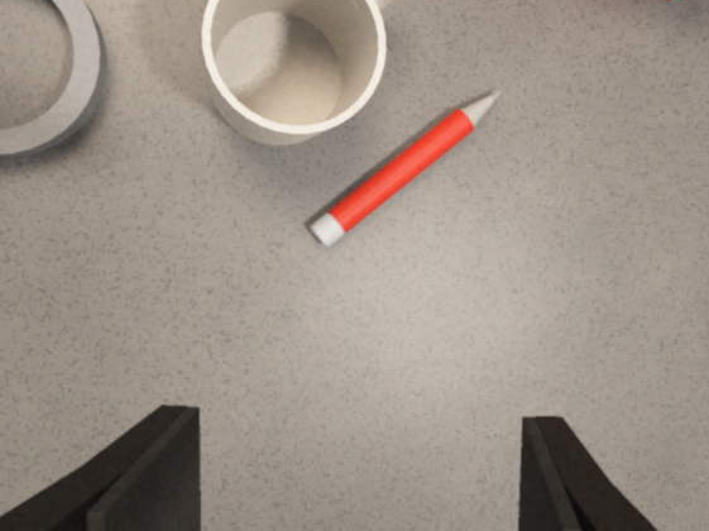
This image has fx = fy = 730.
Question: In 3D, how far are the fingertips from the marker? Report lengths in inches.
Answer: Close to 11.5 in.

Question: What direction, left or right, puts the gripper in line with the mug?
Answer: For the mug, it's left.

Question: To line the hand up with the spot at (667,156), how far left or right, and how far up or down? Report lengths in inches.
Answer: Go 6.4 in to the right and 2.0 in up.

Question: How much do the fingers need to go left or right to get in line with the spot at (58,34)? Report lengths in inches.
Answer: From here, 7.0 in to the left.

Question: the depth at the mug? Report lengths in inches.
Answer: Roughly 15.7 in from the viewpoint.

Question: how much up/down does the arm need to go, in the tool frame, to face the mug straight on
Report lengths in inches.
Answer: 4.4 in up in the tool frame.

